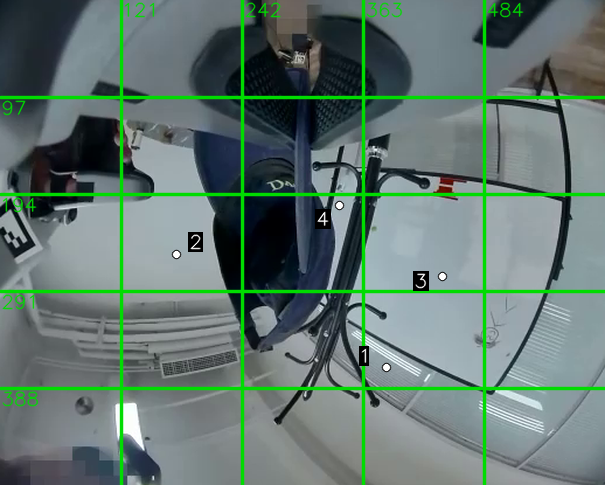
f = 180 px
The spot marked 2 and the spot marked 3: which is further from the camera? the spot marked 2
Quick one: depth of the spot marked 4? 1033mm
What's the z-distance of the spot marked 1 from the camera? 1087mm
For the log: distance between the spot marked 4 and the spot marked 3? 665mm
